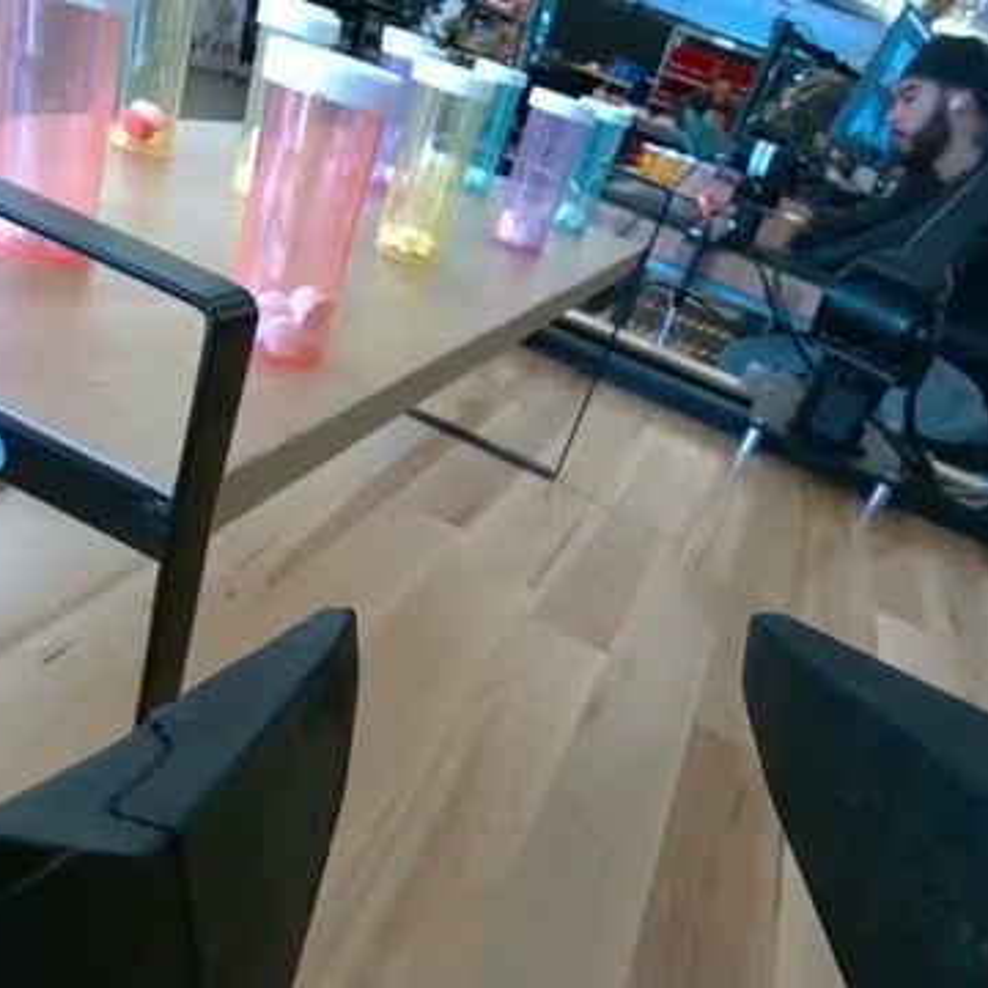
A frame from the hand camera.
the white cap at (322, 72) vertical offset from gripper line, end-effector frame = 0.07m up
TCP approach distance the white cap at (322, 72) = 0.08m
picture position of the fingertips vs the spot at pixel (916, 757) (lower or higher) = higher
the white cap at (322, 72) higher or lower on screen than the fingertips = higher
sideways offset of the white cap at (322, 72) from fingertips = 0.04m left
